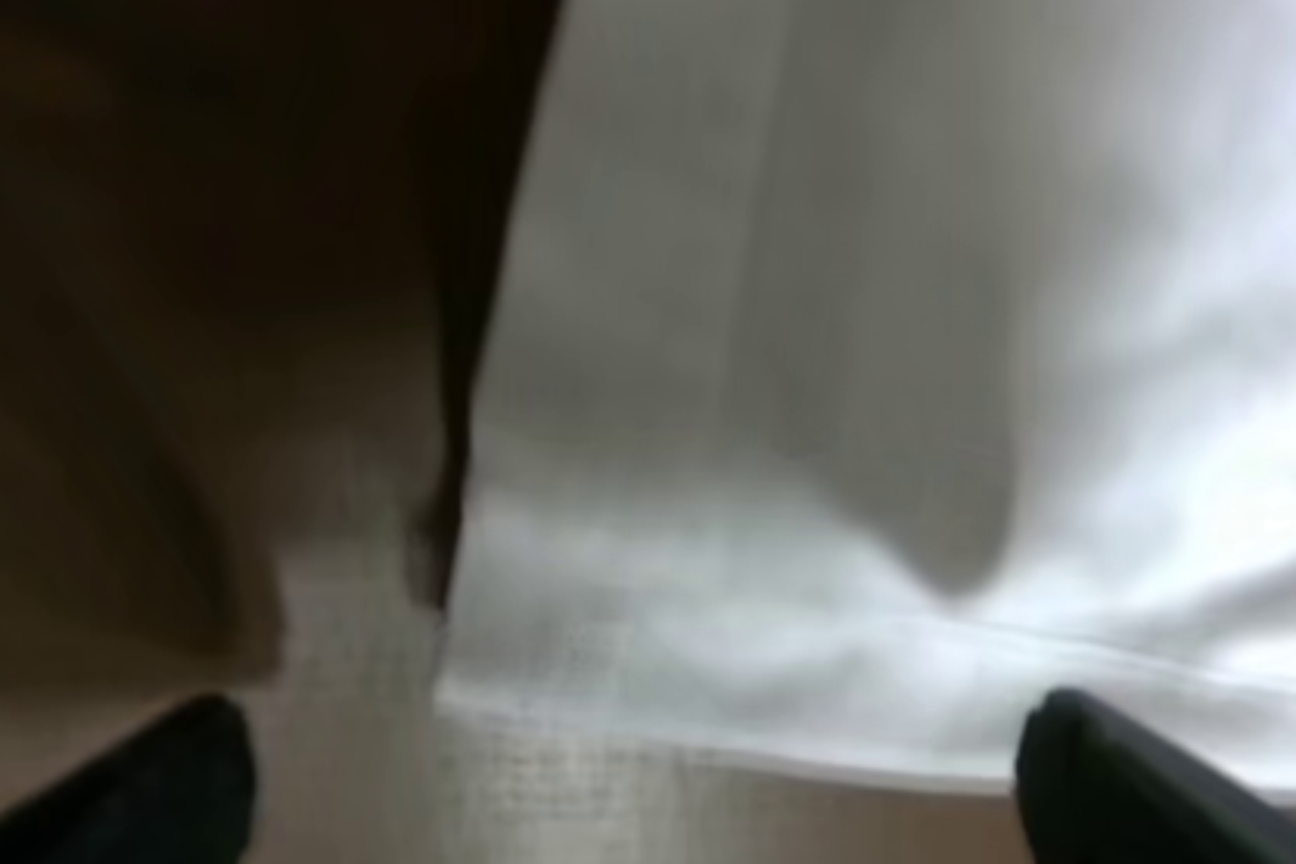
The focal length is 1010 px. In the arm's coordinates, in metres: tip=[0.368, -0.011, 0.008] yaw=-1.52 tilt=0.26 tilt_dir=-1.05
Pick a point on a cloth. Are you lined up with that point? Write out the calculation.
Cloth: pixel (1058, 365)
Spot straight below the gripper: (591, 626)
Offset right in the picture ≈ 0.055 m
Offset up in the picture ≈ 0.028 m
Picture right, in the arm's axes = (cos(yaw), sin(yaw)) = (cos(-1.52), sin(-1.52)) = (0.051, -0.999)
Picture up, in the arm's axes = (-sin(yaw), cos(yaw)) = (0.999, 0.051)
Move = offset right · picture right + offset up · picture up = 0.055 · (0.051, -0.999) + 0.028 · (0.999, 0.051) = (0.031, -0.054) m
Target = tip + move = (0.368, -0.011) + (0.031, -0.054) = (0.399, -0.065) m
Length of the move = √(0.031² + (-0.054)²) = 0.062 m
Lined up (within 0.02 m)? 0.062 ≥ 0.02, so no
